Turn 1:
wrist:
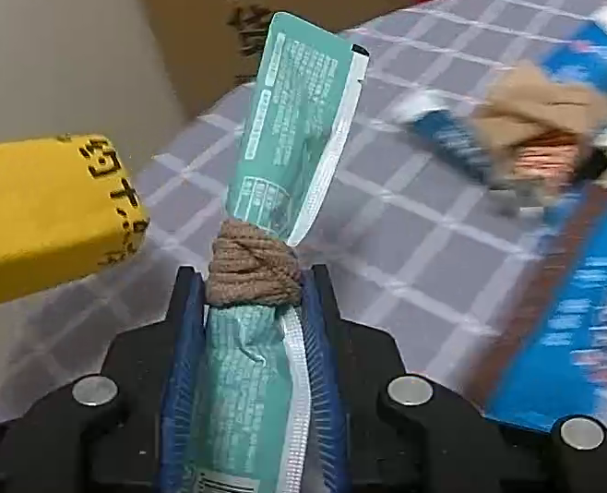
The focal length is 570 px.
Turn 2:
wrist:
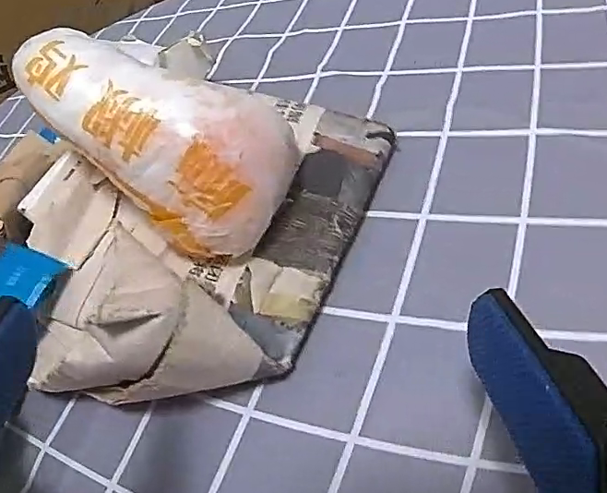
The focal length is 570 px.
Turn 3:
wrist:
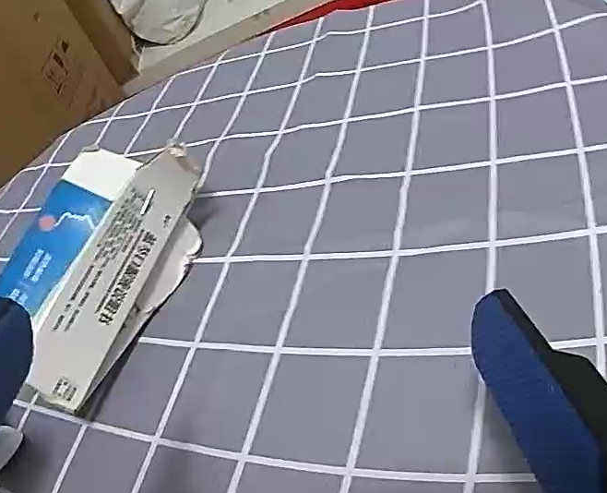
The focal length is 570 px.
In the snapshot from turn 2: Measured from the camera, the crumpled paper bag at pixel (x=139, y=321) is 15.5 cm away.
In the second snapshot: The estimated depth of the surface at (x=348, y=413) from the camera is 15.5 cm.
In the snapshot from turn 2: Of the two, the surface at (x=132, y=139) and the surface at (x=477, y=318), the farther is the surface at (x=132, y=139).
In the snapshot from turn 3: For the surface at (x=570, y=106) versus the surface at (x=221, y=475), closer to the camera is the surface at (x=221, y=475).
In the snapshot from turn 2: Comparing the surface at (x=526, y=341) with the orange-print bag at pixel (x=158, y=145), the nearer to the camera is the surface at (x=526, y=341).
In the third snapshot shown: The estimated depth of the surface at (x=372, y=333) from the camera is 17.6 cm.
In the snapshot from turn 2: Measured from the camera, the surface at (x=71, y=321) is 18.9 cm away.
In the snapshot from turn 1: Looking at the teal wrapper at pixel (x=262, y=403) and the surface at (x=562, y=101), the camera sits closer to the teal wrapper at pixel (x=262, y=403).
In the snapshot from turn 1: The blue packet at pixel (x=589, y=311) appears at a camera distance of 16.6 cm.
